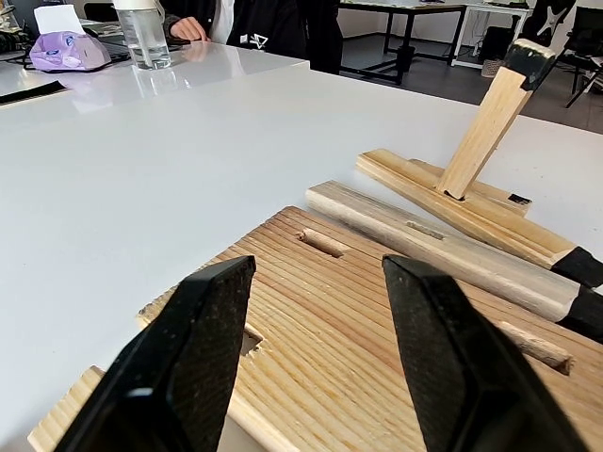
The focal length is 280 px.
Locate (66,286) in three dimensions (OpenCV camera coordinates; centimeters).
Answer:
(-17.7, 3.2, 20.8)

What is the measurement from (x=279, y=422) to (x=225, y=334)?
71 mm

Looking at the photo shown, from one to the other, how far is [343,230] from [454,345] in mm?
164

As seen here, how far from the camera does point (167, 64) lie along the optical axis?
0.64 m

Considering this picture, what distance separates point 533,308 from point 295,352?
158mm

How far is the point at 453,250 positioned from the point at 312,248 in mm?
105

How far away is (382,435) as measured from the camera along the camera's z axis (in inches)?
4.66

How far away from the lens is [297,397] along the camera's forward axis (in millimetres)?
128

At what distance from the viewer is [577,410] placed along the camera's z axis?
128 millimetres

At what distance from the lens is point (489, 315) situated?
165 mm

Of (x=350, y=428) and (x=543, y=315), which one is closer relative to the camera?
(x=350, y=428)

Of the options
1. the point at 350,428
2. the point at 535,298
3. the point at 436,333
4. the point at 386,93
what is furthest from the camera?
the point at 386,93

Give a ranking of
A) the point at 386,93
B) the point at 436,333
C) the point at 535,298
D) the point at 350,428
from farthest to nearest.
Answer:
1. the point at 386,93
2. the point at 535,298
3. the point at 350,428
4. the point at 436,333

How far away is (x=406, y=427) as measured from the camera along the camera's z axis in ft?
0.40

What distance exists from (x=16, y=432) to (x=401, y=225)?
267 mm

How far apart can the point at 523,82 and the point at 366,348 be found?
8.27 inches

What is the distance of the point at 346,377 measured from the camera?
0.14 meters

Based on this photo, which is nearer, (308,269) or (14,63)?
(308,269)

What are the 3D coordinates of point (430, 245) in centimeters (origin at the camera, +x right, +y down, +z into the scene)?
(9.1, 0.1, 21.5)

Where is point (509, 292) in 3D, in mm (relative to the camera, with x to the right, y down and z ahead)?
(132, 32, 189)

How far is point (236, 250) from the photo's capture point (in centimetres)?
19.8

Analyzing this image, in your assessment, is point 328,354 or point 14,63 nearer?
point 328,354

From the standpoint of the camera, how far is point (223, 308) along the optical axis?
74 mm
